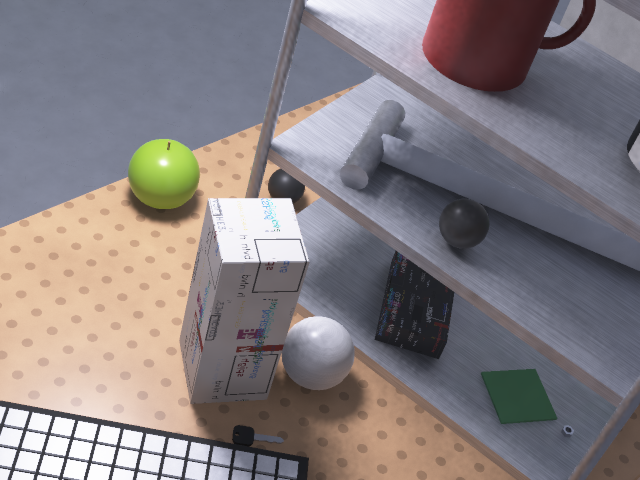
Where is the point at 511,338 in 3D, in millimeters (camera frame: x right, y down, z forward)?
(191, 98, 1082)

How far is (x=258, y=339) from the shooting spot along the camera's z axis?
35.85 inches

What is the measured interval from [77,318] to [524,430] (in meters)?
0.42

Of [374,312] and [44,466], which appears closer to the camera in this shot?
[44,466]

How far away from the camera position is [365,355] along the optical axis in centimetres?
102.7

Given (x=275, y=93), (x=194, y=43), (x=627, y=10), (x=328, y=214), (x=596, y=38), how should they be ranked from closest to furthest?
(x=627, y=10) < (x=275, y=93) < (x=328, y=214) < (x=596, y=38) < (x=194, y=43)

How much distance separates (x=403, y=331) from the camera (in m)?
1.02

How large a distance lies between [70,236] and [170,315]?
0.442ft

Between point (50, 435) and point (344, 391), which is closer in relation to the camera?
point (50, 435)

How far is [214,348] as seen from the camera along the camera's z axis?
90.6cm

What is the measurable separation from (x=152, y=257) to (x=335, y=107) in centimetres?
23.3

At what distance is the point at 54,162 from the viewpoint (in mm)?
2223

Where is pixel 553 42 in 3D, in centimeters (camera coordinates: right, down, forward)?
(18.7, -15.8, 86.9)

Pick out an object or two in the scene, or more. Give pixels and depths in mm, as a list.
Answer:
- tile (518, 396): 1027 mm
- ball (318, 353): 953 mm

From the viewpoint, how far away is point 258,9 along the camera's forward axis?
2.78 m

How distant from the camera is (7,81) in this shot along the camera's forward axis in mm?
2367

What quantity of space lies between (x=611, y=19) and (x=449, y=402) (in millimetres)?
832

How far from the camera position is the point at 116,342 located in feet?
3.24
